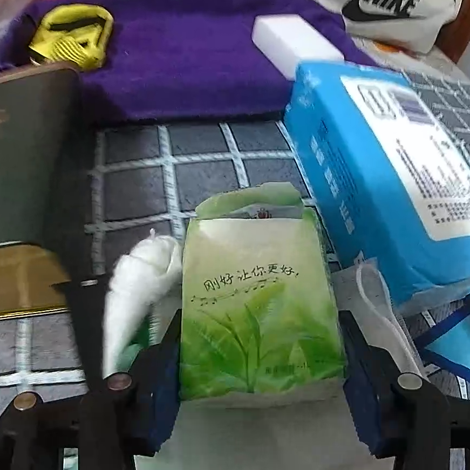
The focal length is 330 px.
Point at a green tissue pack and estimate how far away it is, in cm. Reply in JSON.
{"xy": [261, 312], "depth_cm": 10.3}
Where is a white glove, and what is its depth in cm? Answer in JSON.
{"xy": [142, 286], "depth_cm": 12.1}
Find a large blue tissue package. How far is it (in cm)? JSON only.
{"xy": [393, 178], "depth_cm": 14.3}
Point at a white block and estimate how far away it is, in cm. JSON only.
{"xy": [296, 40], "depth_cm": 25.5}
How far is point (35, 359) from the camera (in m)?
0.116
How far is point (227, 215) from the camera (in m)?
0.127
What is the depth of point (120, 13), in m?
0.273
